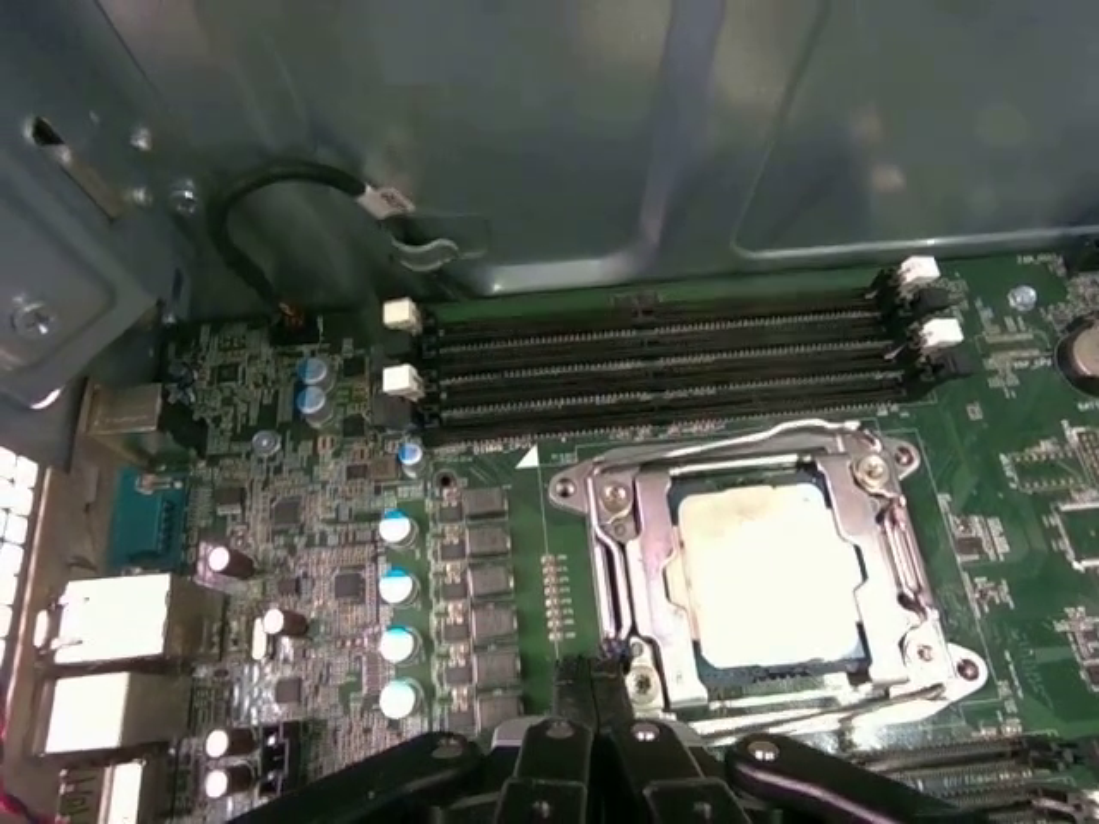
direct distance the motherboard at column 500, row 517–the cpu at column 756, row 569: 2.6 inches
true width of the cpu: 1.9 inches
